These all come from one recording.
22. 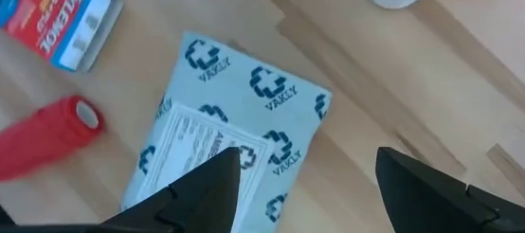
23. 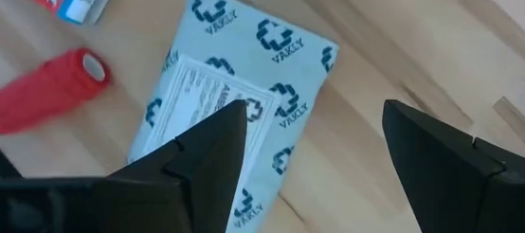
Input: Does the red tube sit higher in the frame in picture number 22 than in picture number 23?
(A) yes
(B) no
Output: (B) no
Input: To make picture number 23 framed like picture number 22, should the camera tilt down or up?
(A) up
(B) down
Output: (A) up
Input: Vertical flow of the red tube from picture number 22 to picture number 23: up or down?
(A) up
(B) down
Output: (A) up
